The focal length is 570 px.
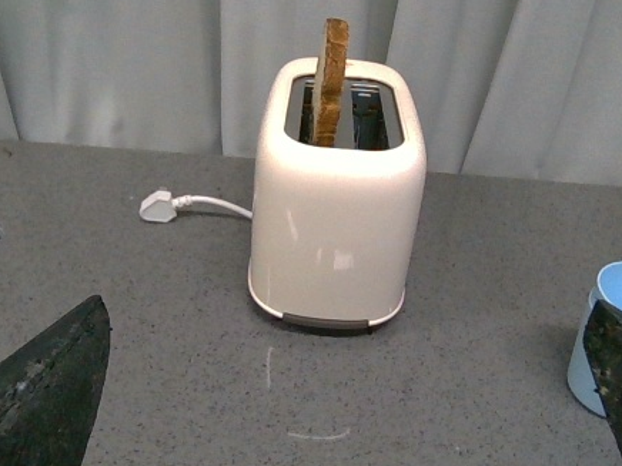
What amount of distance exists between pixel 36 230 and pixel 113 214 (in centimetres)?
7.8

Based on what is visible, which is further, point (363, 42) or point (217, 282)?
point (363, 42)

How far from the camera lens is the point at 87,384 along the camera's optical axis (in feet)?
0.293

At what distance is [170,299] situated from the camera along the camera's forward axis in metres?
0.502

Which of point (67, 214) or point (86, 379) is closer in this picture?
point (86, 379)

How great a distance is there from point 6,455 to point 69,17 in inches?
26.95

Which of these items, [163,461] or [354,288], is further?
[354,288]

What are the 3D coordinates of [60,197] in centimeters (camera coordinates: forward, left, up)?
(62.3, 27.9, 4.0)

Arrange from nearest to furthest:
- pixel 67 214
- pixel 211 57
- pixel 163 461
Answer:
pixel 163 461, pixel 67 214, pixel 211 57

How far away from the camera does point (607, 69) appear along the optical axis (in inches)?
25.25

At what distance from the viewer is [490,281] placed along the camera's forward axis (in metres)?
0.558

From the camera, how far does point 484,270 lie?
1.878 ft

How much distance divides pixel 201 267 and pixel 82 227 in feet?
0.474

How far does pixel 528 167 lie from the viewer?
0.710 m

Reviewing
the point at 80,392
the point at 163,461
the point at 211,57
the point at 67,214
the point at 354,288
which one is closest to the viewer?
the point at 80,392

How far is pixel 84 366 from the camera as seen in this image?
0.287 ft

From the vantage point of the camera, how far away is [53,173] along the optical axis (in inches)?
26.12

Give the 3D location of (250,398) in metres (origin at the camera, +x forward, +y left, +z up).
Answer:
(0.425, 0.045, -0.123)

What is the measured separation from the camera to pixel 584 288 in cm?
56.1

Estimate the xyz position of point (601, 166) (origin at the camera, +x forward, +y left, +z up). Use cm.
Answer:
(71.1, -35.9, 8.3)

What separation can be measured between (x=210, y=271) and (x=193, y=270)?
0.016m

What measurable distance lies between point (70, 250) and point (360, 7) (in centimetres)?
39.5

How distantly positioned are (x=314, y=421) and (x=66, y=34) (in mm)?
531
